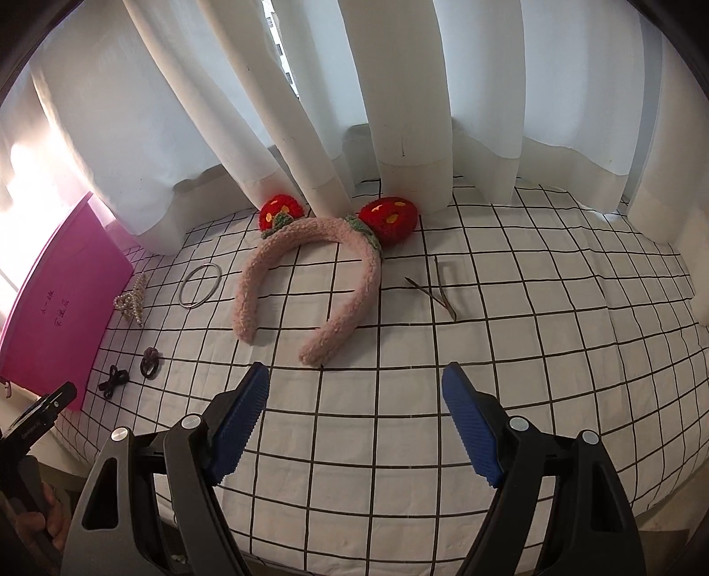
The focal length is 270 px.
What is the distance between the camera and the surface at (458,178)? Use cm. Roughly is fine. 33
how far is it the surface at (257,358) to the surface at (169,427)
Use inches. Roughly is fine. 5
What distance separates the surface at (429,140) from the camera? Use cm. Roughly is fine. 23
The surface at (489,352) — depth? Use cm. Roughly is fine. 20
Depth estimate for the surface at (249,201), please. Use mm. 387
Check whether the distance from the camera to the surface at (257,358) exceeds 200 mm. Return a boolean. true
